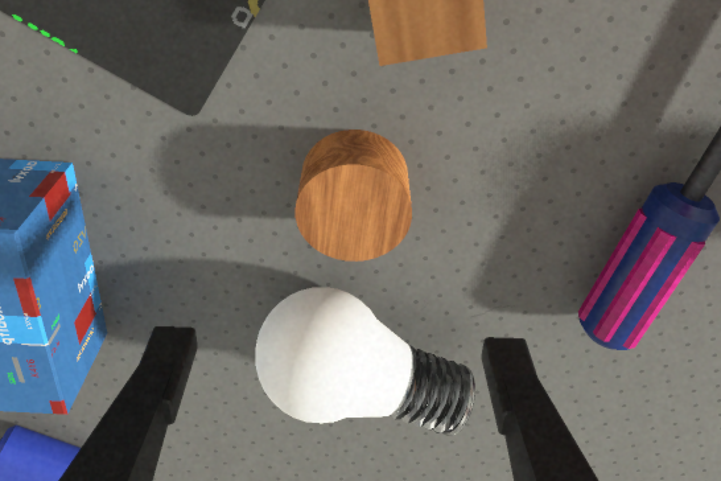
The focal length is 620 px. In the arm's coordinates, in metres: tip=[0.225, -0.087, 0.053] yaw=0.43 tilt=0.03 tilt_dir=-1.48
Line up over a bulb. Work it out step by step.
Bulb: pixel (355, 366)
Going straight down, the gripper lands at: (345, 239)
Offset right in the picture ≈ 0.005 m
Offset up in the picture ≈ -0.037 m
Picture right, in the arm's axes = (cos(yaw), sin(yaw)) = (cos(0.43), sin(0.43)) = (0.909, 0.417)
Picture up, in the arm's axes = (-sin(yaw), cos(yaw)) = (-0.417, 0.909)
Move = offset right · picture right + offset up · picture up = 0.005 · (0.909, 0.417) + (-0.037) · (-0.417, 0.909) = (0.020, -0.032) m
Goal = tip + move = (0.225, -0.087) + (0.020, -0.032) = (0.245, -0.119) m
Distance to move = √(0.020² + (-0.032)²) = 0.038 m
Lined up before moving (within 0.02 m)? 0.038 ≥ 0.02, so no
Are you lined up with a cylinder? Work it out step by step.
Cylinder: pixel (354, 196)
Going straight down, the gripper lands at: (345, 239)
Offset right in the picture ≈ 0.002 m
Offset up in the picture ≈ 0.016 m
Picture right, in the arm's axes = (cos(yaw), sin(yaw)) = (cos(0.43), sin(0.43)) = (0.909, 0.417)
Picture up, in the arm's axes = (-sin(yaw), cos(yaw)) = (-0.417, 0.909)
Move = offset right · picture right + offset up · picture up = 0.002 · (0.909, 0.417) + 0.016 · (-0.417, 0.909) = (-0.005, 0.015) m
Goal = tip + move = (0.225, -0.087) + (-0.005, 0.015) = (0.220, -0.072) m
Distance to move = √((-0.005)² + 0.015²) = 0.016 m
Lined up (within 0.02 m)? 0.016 < 0.02, so yes
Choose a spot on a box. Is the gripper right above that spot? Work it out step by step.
Box: pixel (13, 284)
Going straight down, the gripper lands at: (345, 239)
Offset right in the picture ≈ -0.095 m
Offset up in the picture ≈ -0.008 m
Picture right, in the arm's axes = (cos(yaw), sin(yaw)) = (cos(0.43), sin(0.43)) = (0.909, 0.417)
Picture up, in the arm's axes = (-sin(yaw), cos(yaw)) = (-0.417, 0.909)
Move = offset right · picture right + offset up · picture up = -0.095 · (0.909, 0.417) + (-0.008) · (-0.417, 0.909) = (-0.083, -0.047) m
Goal = tip + move = (0.225, -0.087) + (-0.083, -0.047) = (0.142, -0.134) m
Distance to move = √((-0.083)² + (-0.047)²) = 0.095 m
Lined up (within 0.02 m)? 0.095 ≥ 0.02, so no
